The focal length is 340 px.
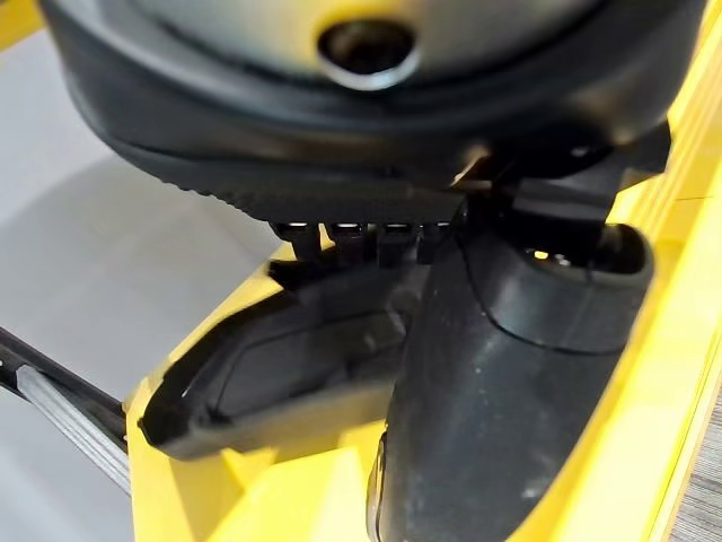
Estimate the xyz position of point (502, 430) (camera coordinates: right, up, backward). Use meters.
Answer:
(0.026, -0.030, -0.071)

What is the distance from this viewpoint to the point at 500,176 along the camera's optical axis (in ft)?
0.209

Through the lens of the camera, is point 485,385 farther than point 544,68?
Yes

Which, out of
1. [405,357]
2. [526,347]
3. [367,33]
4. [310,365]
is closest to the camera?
[367,33]

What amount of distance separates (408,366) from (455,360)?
0.018 meters

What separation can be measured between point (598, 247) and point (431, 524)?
0.248 feet

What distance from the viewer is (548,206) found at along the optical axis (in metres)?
0.060

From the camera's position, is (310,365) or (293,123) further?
(310,365)

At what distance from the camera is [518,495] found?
7.7 cm

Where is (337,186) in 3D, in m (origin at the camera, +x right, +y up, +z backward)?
(-0.007, 0.018, -0.062)

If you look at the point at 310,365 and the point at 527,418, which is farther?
the point at 310,365

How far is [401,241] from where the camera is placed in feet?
0.428

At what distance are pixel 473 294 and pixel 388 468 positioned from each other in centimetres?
5.9

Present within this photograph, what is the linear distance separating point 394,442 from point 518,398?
0.038m

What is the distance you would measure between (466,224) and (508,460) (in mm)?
51

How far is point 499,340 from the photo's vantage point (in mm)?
64

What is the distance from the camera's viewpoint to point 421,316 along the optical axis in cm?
8.1

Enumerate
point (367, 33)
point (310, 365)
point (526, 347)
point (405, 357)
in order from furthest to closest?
point (310, 365)
point (405, 357)
point (526, 347)
point (367, 33)

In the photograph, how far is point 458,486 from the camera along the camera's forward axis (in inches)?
3.10

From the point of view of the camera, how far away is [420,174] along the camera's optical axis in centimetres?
6.1

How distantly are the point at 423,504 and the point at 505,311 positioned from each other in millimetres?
56

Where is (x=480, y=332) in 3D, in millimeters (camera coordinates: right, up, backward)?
(20, -9, -65)

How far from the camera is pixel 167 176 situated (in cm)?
6.3
